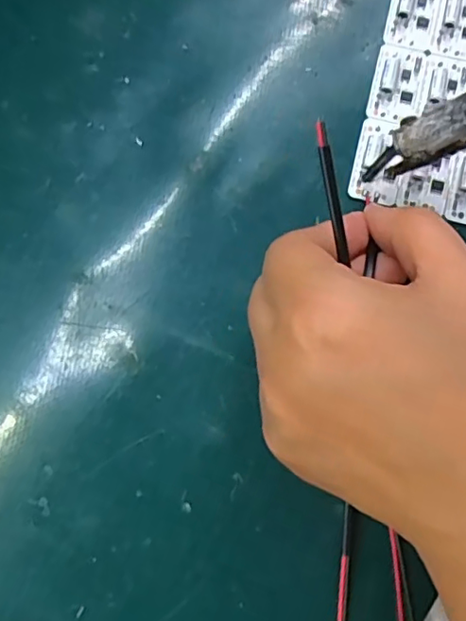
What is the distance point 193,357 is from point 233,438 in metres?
0.034

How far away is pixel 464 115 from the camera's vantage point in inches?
6.97

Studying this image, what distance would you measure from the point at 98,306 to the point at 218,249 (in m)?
0.052

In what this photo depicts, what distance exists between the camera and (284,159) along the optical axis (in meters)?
0.234

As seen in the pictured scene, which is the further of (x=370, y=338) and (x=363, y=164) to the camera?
(x=363, y=164)

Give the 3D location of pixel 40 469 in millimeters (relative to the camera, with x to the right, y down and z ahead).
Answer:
(-72, 59, 230)

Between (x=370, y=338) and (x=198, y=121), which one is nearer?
(x=370, y=338)

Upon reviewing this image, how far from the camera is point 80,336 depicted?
232 millimetres

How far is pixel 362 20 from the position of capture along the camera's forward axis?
0.235m

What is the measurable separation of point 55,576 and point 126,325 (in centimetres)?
9.4

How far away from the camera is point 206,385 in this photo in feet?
0.752

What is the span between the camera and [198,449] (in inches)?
8.94

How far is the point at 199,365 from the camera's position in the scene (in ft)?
0.755

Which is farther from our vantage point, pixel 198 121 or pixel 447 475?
pixel 198 121

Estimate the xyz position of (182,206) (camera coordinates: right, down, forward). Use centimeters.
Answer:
(-2.0, -4.3, 23.4)

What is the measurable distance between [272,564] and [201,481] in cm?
3.9

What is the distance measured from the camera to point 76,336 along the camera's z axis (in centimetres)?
23.2

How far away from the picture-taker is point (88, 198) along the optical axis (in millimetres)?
237

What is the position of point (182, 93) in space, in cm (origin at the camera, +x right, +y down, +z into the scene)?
(-2.1, -9.3, 23.9)

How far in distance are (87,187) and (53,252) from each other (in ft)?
0.098

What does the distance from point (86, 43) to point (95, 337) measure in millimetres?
126
